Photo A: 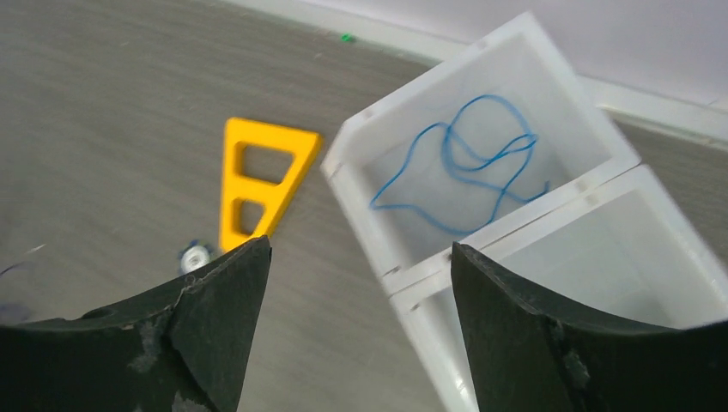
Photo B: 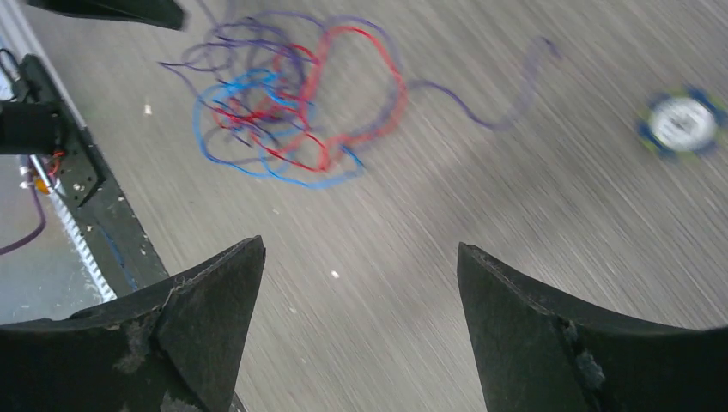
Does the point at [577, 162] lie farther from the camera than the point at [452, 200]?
no
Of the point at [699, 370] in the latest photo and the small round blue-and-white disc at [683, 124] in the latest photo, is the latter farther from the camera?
yes
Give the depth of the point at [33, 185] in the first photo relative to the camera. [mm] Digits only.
431
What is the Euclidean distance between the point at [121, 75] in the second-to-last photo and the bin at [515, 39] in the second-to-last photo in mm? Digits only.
417
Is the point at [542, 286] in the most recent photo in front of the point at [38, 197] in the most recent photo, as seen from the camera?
yes
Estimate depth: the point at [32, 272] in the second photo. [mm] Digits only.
544
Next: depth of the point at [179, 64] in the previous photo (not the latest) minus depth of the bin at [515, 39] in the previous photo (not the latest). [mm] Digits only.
161
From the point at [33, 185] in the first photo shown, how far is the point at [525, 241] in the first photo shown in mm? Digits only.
532
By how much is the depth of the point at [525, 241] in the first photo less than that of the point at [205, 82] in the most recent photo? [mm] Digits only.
139
